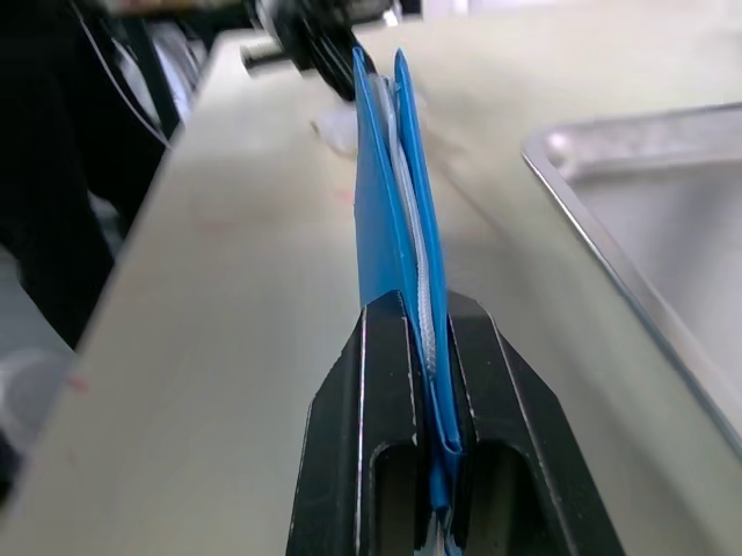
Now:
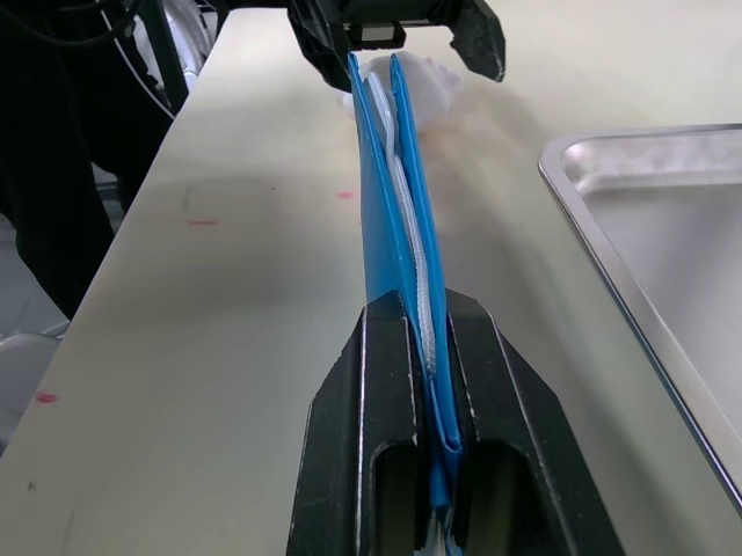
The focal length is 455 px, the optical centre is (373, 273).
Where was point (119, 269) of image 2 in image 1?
[131, 275]
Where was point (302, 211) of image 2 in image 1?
[301, 212]
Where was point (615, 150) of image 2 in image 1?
[593, 137]
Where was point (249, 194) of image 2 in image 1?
[250, 199]
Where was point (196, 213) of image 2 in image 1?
[200, 220]
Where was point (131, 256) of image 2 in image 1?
[141, 263]
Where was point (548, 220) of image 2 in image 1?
[535, 205]
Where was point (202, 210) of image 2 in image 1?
[205, 217]
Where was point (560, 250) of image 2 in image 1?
[548, 231]
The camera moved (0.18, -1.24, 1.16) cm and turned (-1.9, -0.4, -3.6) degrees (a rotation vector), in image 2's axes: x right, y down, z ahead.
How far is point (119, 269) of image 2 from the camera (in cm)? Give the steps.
In image 1: (131, 275)
Lens distortion: small
Corrected for the turn = (131, 275) rotated by (1.9, 0.4, 3.6) degrees = (136, 245)
Shift in y = 245 - 269 = -24 px
Pixels from centre = 245 - 273 = -28 px
Depth = (focal length * move down - pixels from centre * move ahead) / shift = (455 * (-1.24) - (-28) * 1.16) / (-24) = (-564.2 - (-32.48)) / (-24) = -531.72 / (-24) = 22.2 cm
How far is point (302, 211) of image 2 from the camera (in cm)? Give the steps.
In image 1: (301, 212)
Lens distortion: small
Corrected for the turn = (301, 212) rotated by (1.9, 0.4, 3.6) degrees = (308, 192)
Shift in y = 192 - 211 = -19 px
Pixels from centre = 192 - 273 = -81 px
Depth = (focal length * move down - pixels from centre * move ahead) / shift = (455 * (-1.24) - (-81) * 1.16) / (-19) = (-564.2 - (-93.96)) / (-19) = -470.24 / (-19) = 24.7 cm
